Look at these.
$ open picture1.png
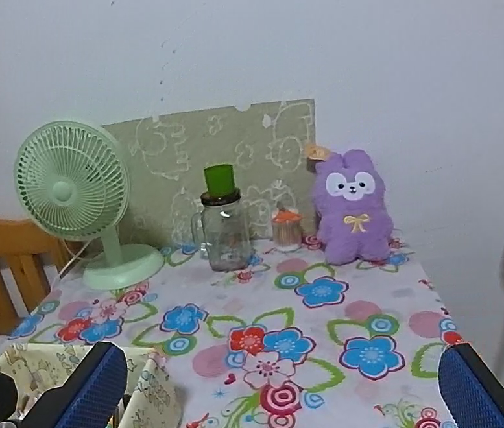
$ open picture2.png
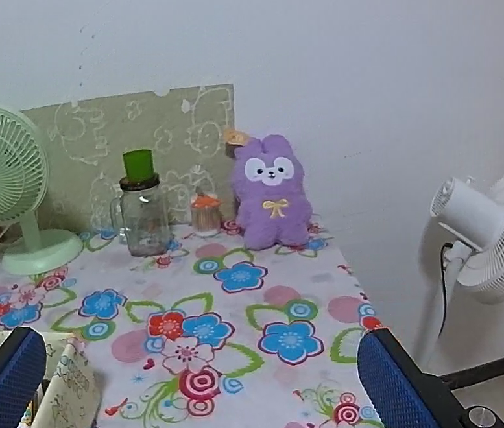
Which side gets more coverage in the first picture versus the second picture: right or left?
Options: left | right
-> left
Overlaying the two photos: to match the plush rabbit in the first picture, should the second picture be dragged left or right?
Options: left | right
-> right
